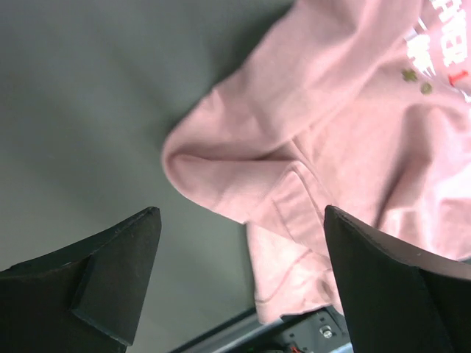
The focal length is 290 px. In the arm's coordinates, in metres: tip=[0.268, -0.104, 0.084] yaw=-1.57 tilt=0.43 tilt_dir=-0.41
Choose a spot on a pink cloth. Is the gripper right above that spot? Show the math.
Pink cloth: at (266, 151)
Spot straight below the gripper: (230, 178)
Offset right in the image ≈ 0.026 m
Offset up in the image ≈ 0.013 m
Image right, in the arm's axes = (cos(yaw), sin(yaw)) = (cos(-1.57), sin(-1.57)) = (0.001, -1.000)
Image up, in the arm's axes = (-sin(yaw), cos(yaw)) = (1.000, 0.001)
Move = offset right * image right + offset up * image up = 0.026 * (0.001, -1.000) + 0.013 * (1.000, 0.001) = (0.013, -0.026) m
Goal = tip + move = (0.268, -0.104) + (0.013, -0.026) = (0.281, -0.130) m
Length of the move = sqrt(0.013^2 + (-0.026)^2) = 0.029 m
Lined up (within 0.02 m)? 0.029 >= 0.02, so no
